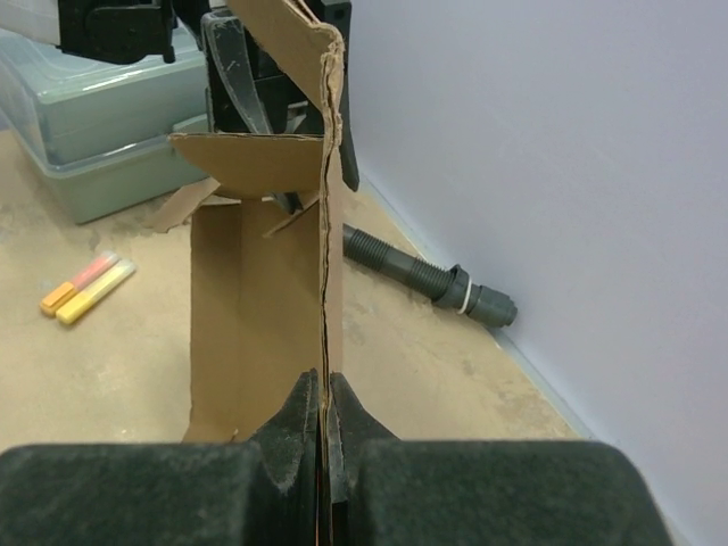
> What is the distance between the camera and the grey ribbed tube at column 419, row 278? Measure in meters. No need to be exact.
0.73
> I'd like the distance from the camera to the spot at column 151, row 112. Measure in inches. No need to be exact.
25
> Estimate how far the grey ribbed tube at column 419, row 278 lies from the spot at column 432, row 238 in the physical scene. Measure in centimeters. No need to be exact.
13
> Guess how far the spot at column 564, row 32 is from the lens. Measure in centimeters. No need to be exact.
57
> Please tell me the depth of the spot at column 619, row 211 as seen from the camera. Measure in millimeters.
581
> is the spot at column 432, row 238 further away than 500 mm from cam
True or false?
true
